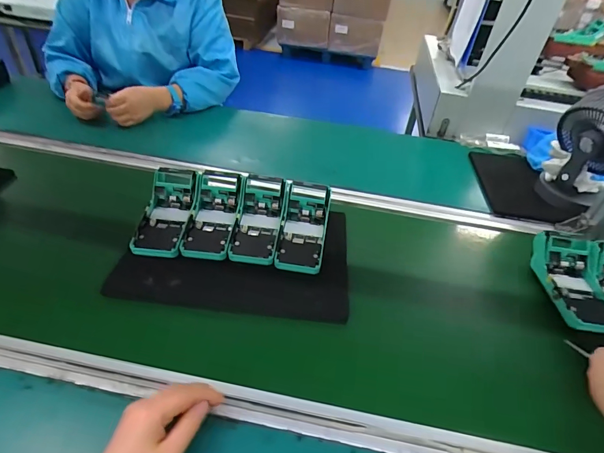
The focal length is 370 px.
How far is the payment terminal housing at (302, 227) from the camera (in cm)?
64.1
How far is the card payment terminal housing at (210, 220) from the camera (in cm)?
65.6
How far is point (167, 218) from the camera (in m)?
0.603
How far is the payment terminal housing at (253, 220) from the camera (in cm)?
65.4
